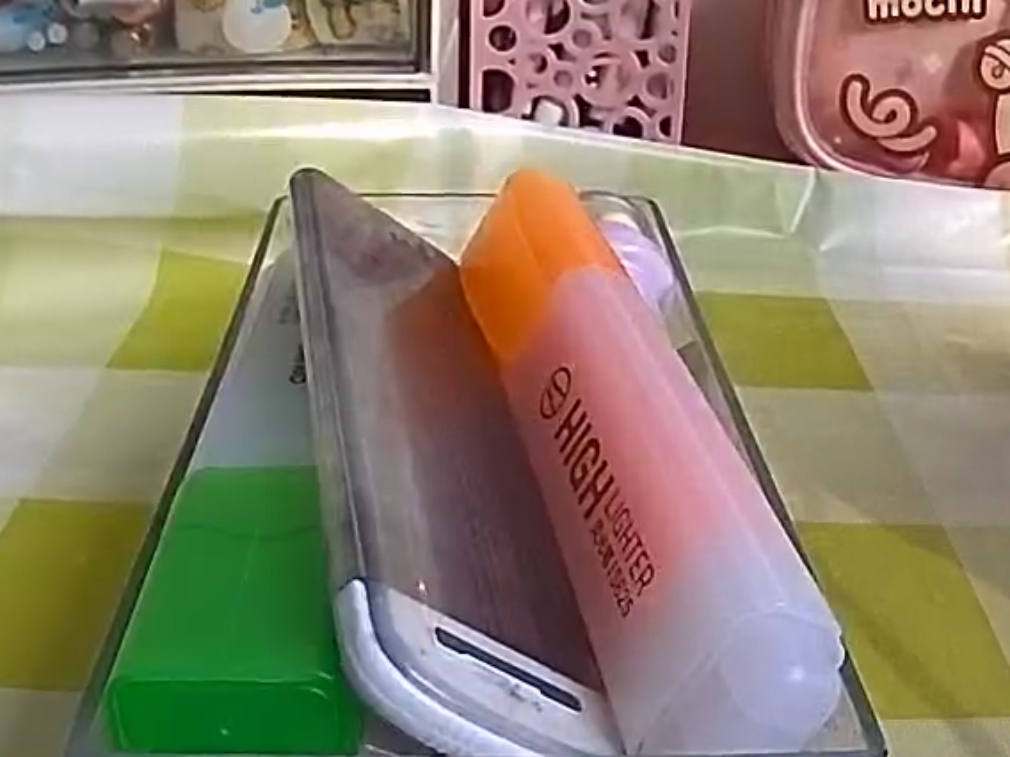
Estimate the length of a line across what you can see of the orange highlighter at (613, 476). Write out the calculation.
Actual size ≈ 2.0 cm
Edges: (544, 501), (732, 435)
Apparent size = √((732 − 544)² + (501 − 435)²) = 199 px
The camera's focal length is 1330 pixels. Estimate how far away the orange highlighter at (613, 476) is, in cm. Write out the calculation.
Depth = focal length × actual size ÷ apparent size = 1330 × 2.0 ÷ 199 = 13.4 cm
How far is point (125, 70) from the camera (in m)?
0.309
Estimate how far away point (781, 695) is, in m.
0.109
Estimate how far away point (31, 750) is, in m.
0.171
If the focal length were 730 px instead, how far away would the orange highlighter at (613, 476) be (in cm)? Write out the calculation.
Depth = focal length × actual size ÷ apparent size = 730 × 2.0 ÷ 199 = 7.3 cm
